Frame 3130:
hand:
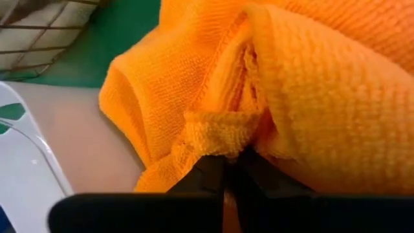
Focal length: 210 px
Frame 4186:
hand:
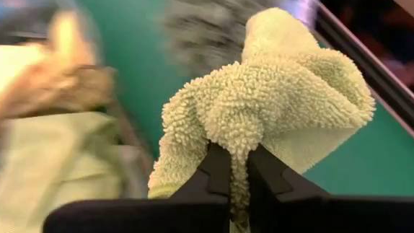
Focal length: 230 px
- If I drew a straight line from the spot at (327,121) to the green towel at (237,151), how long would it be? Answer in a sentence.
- I'd say 4.8 cm.
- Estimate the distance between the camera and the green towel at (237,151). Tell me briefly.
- 9.0 cm from the camera.
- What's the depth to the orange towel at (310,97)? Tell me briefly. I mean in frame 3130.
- Looks like 6.7 cm.
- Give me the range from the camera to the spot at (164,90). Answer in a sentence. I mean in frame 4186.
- It's about 37.8 cm away.
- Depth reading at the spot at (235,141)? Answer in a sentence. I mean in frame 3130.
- Its depth is about 8.4 cm.
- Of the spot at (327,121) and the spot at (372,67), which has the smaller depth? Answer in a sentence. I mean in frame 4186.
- The spot at (327,121) is closer to the camera.
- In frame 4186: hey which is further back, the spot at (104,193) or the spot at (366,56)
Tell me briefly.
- Farther: the spot at (366,56)
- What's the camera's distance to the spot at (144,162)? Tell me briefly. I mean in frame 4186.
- About 30.3 cm.
